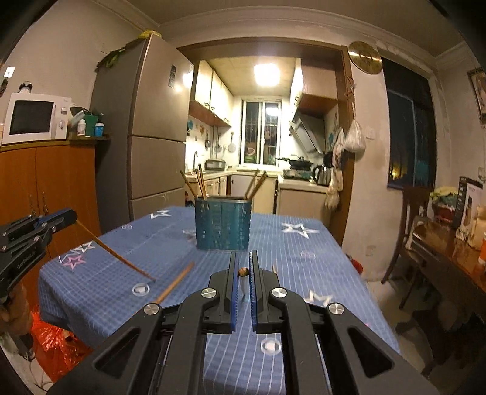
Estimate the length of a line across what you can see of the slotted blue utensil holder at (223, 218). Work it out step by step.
True size ≈ 14.6 cm
Opposite edges: (195, 222), (250, 223)
Apparent size = √((250 − 195)² + (223 − 222)²) = 55 px
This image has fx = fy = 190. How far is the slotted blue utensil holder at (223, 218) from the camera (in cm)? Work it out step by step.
Depth = focal length × true size / apparent size = 190 × 14.6 / 55 = 50.4 cm
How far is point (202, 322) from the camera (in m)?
0.06
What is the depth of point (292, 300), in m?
0.07
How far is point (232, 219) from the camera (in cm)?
47.9
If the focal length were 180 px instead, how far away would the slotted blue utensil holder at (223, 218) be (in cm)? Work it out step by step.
Depth = focal length × true size / apparent size = 180 × 14.6 / 55 = 47.8 cm
